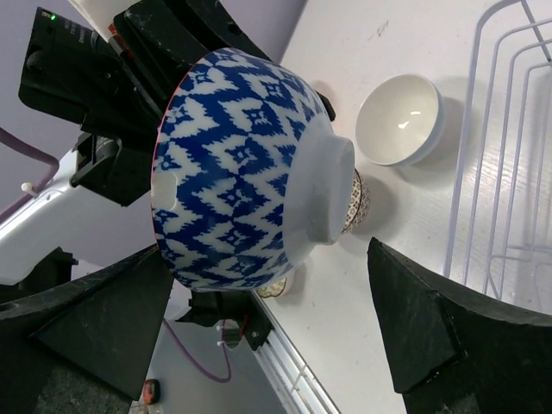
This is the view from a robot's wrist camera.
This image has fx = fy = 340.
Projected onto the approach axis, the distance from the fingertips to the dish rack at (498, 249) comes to 11.7 centimetres.
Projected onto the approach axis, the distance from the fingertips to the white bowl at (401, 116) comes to 30.7 centimetres.
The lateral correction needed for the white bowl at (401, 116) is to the right.
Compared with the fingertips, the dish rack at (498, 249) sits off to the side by 23.9 centimetres to the right.
